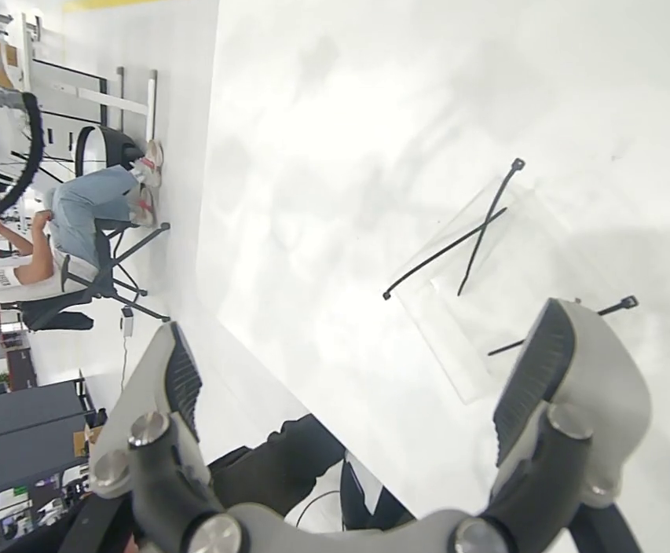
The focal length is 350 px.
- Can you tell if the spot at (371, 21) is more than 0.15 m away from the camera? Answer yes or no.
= Yes
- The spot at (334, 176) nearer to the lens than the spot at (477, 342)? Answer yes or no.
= No
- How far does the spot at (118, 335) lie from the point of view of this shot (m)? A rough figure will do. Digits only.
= 3.71
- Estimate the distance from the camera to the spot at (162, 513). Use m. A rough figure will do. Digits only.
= 0.06
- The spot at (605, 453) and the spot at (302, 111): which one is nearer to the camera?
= spot at (605, 453)
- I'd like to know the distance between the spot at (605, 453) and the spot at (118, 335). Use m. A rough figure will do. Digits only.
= 4.35
